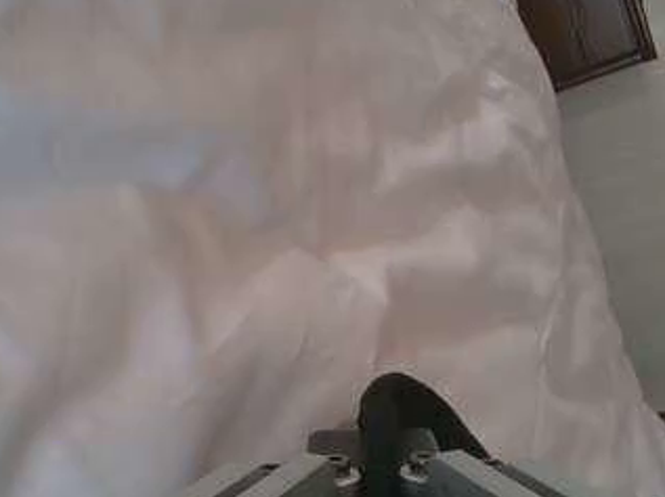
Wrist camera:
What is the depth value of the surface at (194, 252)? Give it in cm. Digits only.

26.1

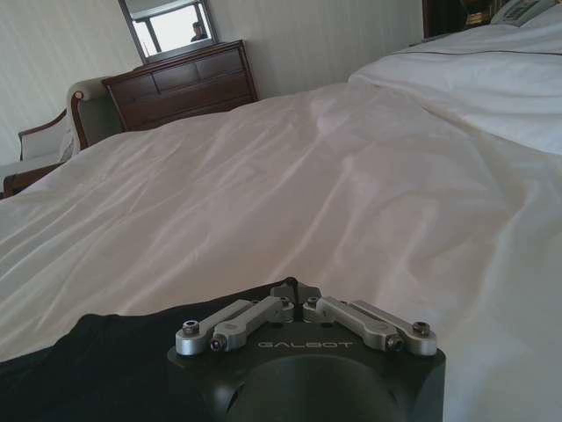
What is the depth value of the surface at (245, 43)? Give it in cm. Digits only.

297.8

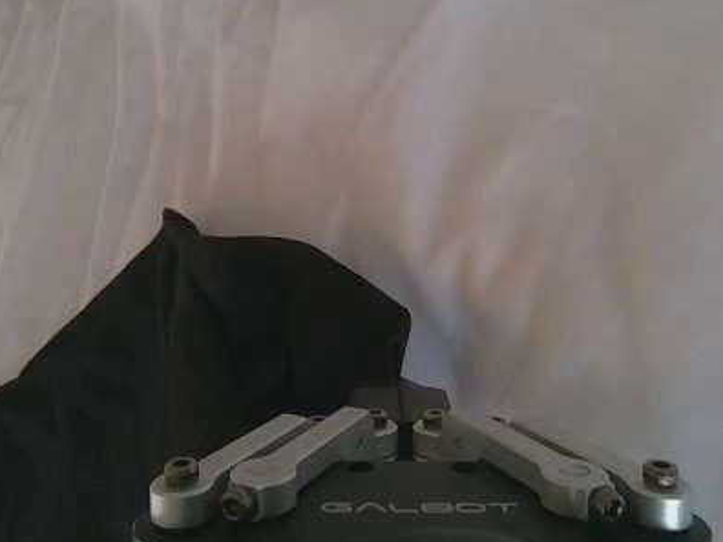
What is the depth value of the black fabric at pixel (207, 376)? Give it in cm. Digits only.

28.5

